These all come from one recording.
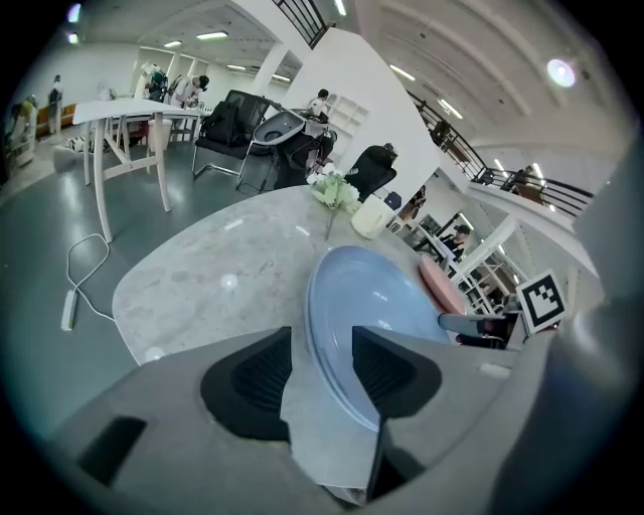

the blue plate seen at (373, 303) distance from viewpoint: 0.22 meters
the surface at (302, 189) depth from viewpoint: 0.40 meters
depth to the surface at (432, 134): 3.52 meters
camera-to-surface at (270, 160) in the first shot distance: 2.80 meters
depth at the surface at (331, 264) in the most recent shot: 0.20 meters
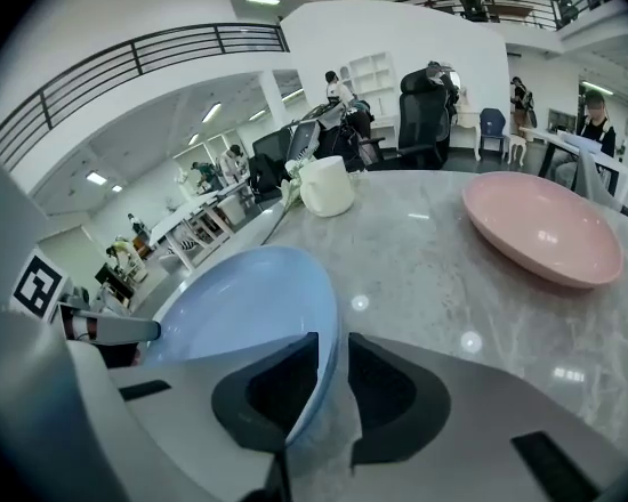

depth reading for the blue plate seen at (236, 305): 0.18 meters
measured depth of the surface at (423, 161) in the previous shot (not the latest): 2.76 meters
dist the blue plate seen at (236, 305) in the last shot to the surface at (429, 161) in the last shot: 1.36 meters
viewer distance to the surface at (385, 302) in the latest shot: 0.16 meters
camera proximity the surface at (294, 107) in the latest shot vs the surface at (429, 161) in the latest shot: the surface at (429, 161) in the latest shot
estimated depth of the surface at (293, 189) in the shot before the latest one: 0.37 meters
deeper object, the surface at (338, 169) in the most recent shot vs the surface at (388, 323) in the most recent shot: the surface at (338, 169) in the most recent shot
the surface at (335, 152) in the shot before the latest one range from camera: 2.85 meters
